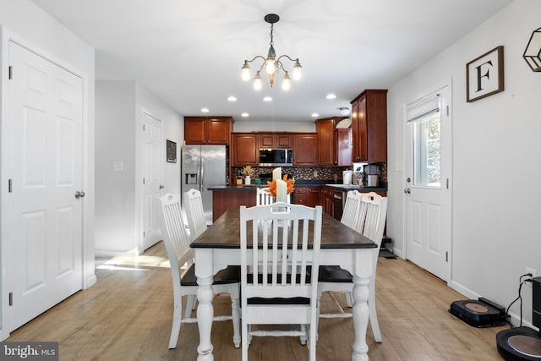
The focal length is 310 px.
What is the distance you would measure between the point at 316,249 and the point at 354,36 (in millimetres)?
2233

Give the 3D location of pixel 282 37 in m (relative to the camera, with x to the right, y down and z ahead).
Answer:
(0.12, -1.34, 2.89)

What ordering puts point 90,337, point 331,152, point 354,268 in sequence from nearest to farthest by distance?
point 354,268 < point 90,337 < point 331,152

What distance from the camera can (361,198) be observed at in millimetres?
2361

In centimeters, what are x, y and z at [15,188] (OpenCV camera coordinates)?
(-177, 5, 214)

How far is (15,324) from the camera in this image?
7.02 ft

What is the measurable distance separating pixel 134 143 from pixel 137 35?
64.0 inches

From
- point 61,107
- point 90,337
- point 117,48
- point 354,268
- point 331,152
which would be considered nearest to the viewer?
point 354,268

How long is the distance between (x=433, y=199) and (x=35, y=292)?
3766 millimetres

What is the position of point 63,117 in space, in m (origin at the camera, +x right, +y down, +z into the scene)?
(-1.79, -0.55, 2.67)

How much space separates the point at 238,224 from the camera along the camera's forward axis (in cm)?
220

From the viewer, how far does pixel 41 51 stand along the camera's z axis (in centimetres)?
240

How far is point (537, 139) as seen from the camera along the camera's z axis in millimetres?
2078

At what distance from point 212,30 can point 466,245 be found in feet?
9.89

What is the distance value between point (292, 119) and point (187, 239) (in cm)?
513

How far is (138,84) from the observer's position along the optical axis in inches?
166

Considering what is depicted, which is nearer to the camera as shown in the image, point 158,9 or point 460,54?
point 158,9

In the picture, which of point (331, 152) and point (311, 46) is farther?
point (331, 152)

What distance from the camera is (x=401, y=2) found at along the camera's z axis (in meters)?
2.30

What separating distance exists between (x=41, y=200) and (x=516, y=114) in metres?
3.63

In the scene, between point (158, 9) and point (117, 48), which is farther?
point (117, 48)

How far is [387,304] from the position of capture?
2574 mm

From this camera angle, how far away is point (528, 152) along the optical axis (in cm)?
214
